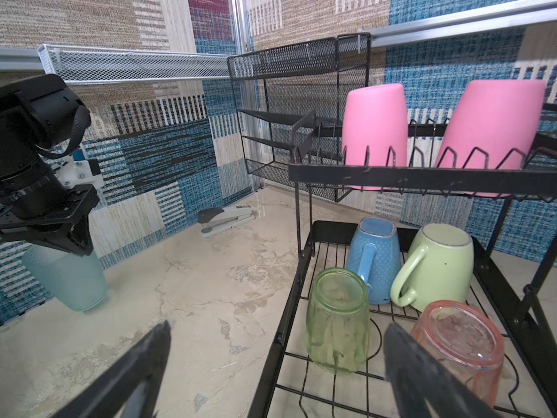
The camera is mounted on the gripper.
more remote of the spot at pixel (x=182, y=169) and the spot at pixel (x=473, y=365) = spot at pixel (x=182, y=169)
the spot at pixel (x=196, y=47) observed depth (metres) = 0.635
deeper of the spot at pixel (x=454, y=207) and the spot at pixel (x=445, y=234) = spot at pixel (x=454, y=207)
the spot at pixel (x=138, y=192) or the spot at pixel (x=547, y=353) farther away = spot at pixel (x=138, y=192)
